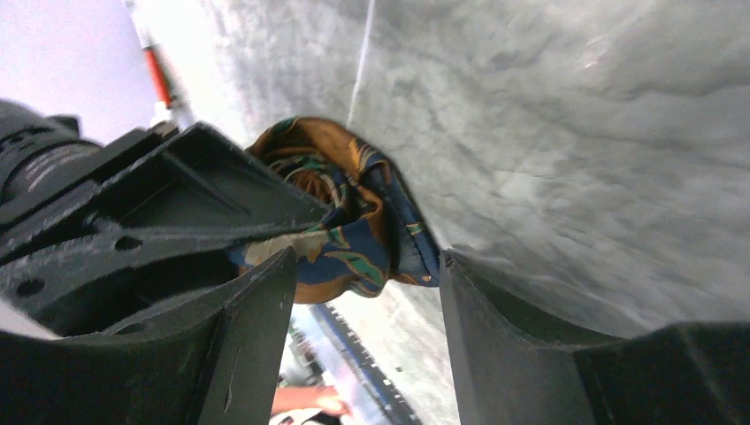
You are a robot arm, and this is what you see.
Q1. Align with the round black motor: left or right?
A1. left

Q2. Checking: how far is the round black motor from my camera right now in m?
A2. 0.180

